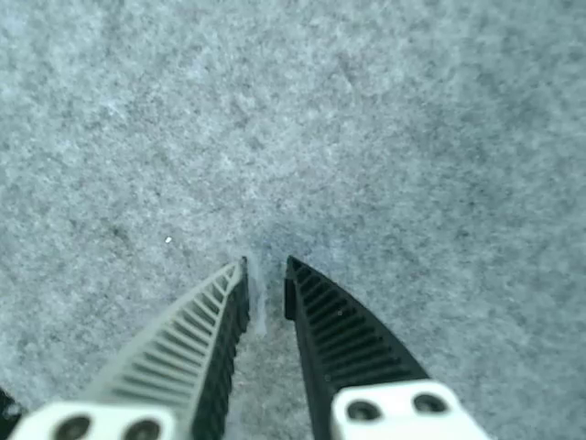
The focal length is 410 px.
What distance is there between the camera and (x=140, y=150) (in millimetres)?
121

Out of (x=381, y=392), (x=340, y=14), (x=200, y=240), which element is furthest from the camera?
(x=200, y=240)

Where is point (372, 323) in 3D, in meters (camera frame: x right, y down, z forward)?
(0.019, 0.024, 0.098)

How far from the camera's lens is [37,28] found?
4.43 inches

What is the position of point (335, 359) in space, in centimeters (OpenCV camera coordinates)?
(1.0, 3.0, 9.0)

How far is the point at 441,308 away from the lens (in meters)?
0.131

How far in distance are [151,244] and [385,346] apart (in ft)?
0.257

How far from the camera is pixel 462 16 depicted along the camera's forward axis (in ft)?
0.347

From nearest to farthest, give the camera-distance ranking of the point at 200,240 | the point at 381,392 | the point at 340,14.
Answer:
the point at 381,392, the point at 340,14, the point at 200,240

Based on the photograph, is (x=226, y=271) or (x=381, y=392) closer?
(x=381, y=392)

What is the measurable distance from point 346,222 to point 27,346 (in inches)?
4.71

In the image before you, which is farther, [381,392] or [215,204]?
[215,204]

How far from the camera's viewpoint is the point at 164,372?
0.280ft

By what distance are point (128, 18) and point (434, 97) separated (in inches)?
3.33

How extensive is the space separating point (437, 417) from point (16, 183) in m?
0.130

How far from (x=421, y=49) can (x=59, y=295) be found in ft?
0.441

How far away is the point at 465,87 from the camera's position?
4.37 inches

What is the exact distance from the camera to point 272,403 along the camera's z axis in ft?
0.481

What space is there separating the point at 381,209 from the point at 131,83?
8.0 cm

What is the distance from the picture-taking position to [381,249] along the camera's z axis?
0.126 meters

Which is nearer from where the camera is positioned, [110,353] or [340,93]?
[340,93]

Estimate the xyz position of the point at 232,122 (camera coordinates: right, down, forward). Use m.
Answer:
(-0.017, -0.028, 0.117)

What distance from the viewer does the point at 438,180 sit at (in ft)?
0.390
